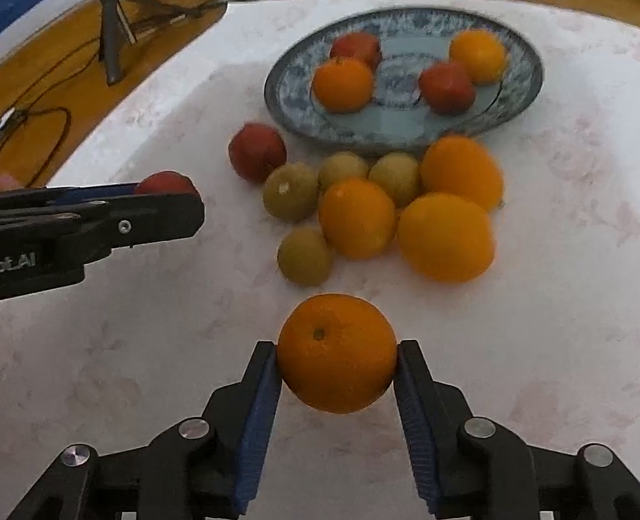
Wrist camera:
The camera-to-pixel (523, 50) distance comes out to 21 centimetres.
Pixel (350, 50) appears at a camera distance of 23 centimetres.
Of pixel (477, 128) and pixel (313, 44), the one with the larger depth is pixel (313, 44).
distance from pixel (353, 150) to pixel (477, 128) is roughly 6 centimetres
